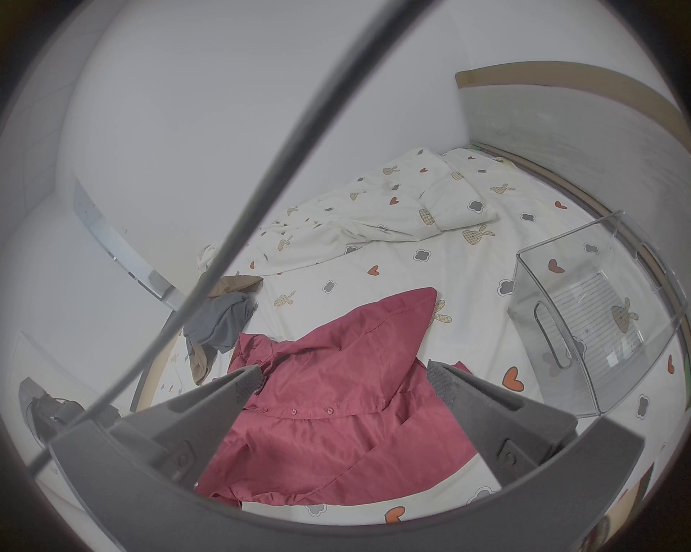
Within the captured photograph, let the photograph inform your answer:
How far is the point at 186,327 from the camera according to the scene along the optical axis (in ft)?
1.828

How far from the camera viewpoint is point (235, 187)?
1.003 meters

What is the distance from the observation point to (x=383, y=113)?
738mm

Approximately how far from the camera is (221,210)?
3.621 feet

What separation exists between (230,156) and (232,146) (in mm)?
67

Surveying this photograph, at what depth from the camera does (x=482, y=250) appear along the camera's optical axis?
0.392 metres

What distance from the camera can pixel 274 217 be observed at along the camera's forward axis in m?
1.124

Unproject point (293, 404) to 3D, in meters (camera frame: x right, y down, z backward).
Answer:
(-0.111, 0.274, -0.345)

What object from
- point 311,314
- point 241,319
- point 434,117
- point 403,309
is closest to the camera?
point 403,309

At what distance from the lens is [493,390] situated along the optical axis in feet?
0.169

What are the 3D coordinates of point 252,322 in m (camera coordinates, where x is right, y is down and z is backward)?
(-0.334, 0.167, -0.619)

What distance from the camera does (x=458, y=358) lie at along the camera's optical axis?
279mm

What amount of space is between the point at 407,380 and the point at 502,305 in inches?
9.11

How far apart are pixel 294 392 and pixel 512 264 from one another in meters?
0.557

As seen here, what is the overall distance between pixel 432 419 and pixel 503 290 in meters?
0.280

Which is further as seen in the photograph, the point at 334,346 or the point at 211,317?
the point at 211,317

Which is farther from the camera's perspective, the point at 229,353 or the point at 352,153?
the point at 352,153

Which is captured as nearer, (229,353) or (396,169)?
(229,353)

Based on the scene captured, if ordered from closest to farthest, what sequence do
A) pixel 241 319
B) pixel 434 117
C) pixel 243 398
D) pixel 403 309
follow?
pixel 243 398 → pixel 403 309 → pixel 241 319 → pixel 434 117

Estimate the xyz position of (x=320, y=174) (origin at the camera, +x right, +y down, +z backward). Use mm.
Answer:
(-135, -564, -951)

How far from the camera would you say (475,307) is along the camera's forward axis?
320 mm

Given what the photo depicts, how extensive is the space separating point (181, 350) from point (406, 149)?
5.289 feet

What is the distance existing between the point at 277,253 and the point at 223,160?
0.749 m
